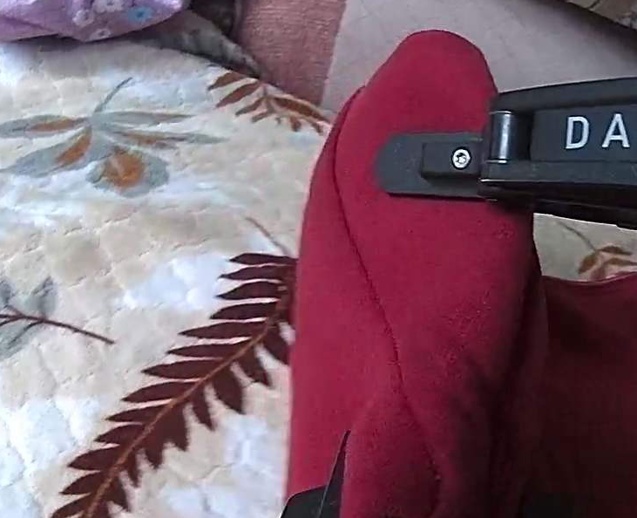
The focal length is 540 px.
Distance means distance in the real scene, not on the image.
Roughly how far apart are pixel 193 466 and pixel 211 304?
0.302 ft

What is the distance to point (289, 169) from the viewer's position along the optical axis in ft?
1.301

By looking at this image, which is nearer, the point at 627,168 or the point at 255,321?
the point at 627,168

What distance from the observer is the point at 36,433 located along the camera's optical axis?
19.6 centimetres

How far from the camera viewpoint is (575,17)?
0.484 meters

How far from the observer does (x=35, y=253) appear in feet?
0.876

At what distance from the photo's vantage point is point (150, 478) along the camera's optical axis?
0.197 m

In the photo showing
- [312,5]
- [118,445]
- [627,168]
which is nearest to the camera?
[627,168]

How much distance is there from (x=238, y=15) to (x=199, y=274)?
13.34 inches

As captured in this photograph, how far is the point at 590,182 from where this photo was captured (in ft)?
0.228

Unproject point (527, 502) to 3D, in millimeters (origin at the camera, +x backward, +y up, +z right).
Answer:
(-82, -43, 36)

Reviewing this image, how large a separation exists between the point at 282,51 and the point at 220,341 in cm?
33.3

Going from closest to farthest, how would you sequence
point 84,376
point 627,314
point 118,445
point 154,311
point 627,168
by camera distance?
point 627,168
point 118,445
point 84,376
point 154,311
point 627,314

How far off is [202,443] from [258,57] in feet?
1.295

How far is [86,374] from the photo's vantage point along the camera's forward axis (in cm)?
22.6

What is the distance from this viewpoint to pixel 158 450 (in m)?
0.207

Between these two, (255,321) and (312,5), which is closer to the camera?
(255,321)

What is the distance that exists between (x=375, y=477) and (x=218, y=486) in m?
0.141

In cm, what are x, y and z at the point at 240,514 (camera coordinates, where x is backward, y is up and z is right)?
(-19.5, -9.9, -3.4)

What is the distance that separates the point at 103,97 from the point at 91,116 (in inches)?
1.12

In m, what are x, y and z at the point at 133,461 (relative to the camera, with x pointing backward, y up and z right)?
(-0.200, -0.079, -0.079)

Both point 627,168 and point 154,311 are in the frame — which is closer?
point 627,168

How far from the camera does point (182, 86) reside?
0.433 meters
